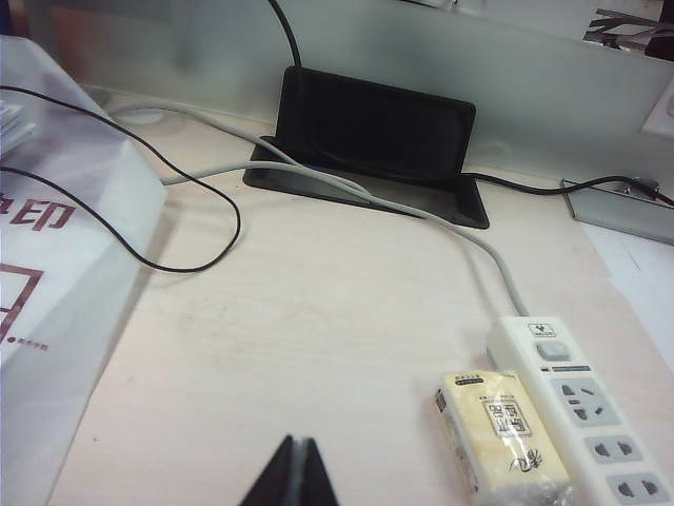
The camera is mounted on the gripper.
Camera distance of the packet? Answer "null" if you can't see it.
280 mm from the camera.
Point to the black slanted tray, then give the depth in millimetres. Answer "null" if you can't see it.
[374, 142], 561 mm
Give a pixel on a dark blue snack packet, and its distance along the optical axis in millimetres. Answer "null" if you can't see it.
null
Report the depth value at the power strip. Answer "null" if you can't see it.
It's about 291 mm away.
